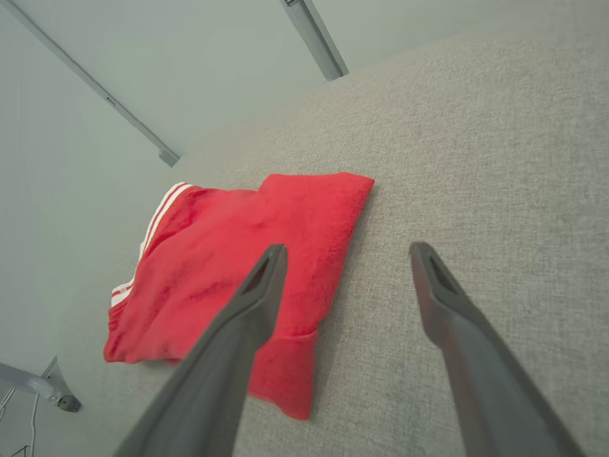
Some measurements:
Question: What's the z-distance of point (233, 283) from the camera (centimetres)?
Answer: 19.2 cm

Question: Say the depth of point (481, 282). (Unit: centimetres)
Answer: 13.6 cm

Question: Can you tell how far point (568, 104) is from the camera (centimetres)?
Answer: 16.1 cm

Question: In terms of distance to the camera, which is greater: point (597, 246) or point (72, 174)?
Answer: point (72, 174)

